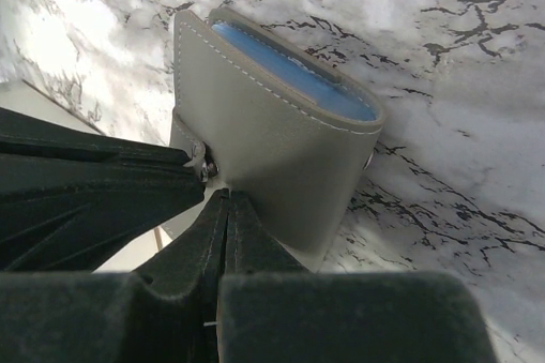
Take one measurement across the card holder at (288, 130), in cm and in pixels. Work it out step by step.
Real size: about 5.2 cm
Edges: (223, 181), (299, 50)
Size in the image = sqrt((299 - 223)^2 + (181 - 50)^2) = 151 px
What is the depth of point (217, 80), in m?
0.129
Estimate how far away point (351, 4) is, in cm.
11.4
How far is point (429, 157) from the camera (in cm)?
11.3
